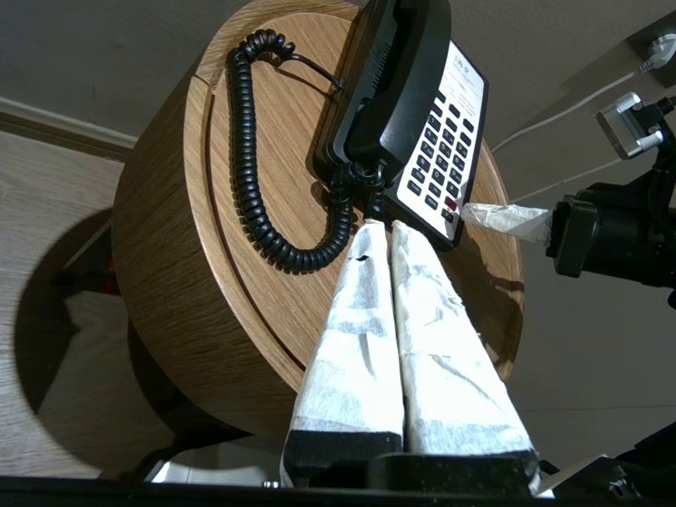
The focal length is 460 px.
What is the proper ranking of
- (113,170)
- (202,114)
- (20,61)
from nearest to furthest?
(202,114) < (20,61) < (113,170)

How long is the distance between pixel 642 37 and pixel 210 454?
33.73 inches

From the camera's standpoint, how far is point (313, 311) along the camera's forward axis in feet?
1.048

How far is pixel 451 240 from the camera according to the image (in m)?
0.402

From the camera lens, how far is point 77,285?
33.18 inches

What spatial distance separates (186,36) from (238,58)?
1.333ft

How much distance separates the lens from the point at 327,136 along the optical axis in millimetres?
344

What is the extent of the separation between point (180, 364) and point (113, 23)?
50.9 centimetres

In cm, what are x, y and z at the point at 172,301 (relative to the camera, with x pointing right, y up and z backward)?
(-11.4, -3.4, -31.9)

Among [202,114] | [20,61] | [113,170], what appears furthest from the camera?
[113,170]

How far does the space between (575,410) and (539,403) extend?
8.7cm

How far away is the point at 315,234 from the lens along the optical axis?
0.344 metres

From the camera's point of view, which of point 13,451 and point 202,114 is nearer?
point 202,114

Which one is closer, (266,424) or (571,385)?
(266,424)

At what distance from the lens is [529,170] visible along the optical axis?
40.34 inches

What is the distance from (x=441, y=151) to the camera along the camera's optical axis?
0.412 metres

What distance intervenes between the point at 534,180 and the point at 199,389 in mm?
963

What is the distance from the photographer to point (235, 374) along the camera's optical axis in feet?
1.052

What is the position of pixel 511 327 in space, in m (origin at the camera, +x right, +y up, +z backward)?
(0.194, -0.082, -0.497)

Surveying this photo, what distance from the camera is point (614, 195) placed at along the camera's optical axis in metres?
0.333

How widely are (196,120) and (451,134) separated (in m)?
0.236

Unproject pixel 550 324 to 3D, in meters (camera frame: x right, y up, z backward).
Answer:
(0.514, -0.173, -1.078)
